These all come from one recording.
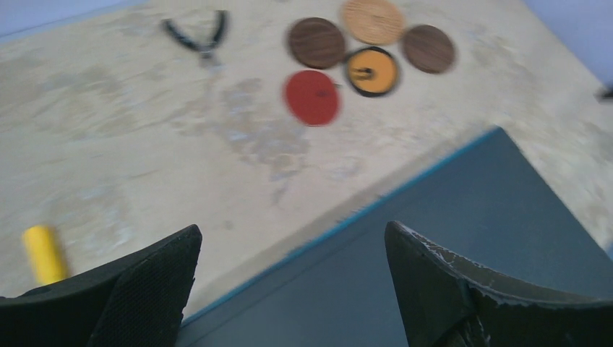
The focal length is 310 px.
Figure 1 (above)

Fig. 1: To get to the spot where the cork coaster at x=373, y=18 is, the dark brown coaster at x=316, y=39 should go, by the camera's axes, 9 cm to the right, 5 cm up and 3 cm forward.
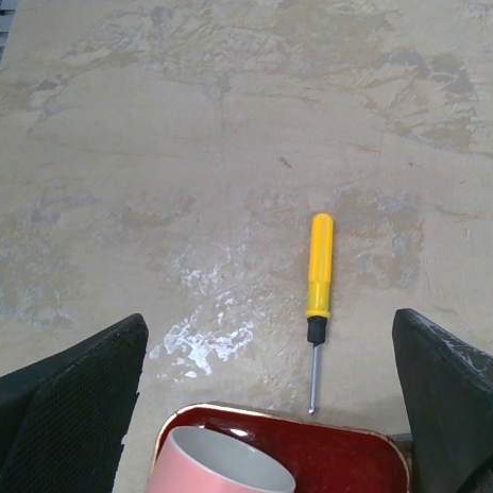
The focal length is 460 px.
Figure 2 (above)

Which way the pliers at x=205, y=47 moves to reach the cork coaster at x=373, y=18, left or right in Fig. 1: right.
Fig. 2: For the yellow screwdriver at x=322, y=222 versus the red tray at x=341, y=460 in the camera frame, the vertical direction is up.
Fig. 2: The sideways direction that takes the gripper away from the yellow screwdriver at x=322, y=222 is left.
